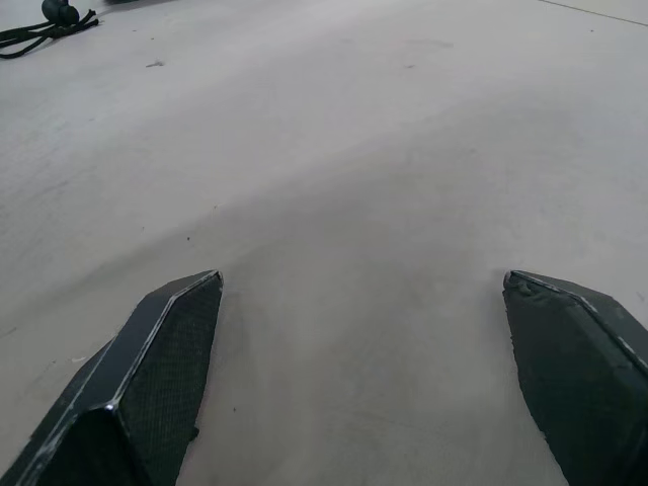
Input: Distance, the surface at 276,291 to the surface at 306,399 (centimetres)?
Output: 3.1 centimetres.
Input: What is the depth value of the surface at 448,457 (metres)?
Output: 0.081 metres.
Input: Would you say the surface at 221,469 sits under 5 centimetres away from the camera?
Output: Nope.
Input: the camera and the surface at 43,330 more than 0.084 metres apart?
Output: Yep.
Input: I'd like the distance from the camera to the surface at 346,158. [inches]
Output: 5.7 inches.
